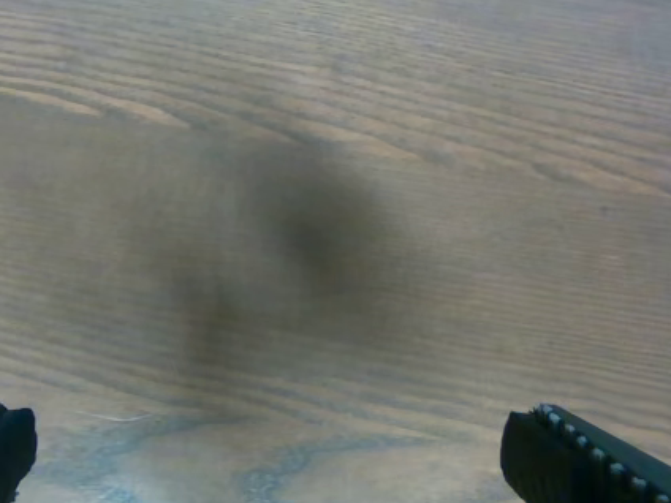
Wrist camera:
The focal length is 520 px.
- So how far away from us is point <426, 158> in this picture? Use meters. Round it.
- 0.36 meters
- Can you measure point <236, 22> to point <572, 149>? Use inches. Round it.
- 10 inches
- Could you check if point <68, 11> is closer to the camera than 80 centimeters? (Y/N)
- Y
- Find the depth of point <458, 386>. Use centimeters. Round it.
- 31 centimeters
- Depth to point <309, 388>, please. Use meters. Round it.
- 0.29 meters
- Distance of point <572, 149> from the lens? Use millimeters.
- 389 millimeters
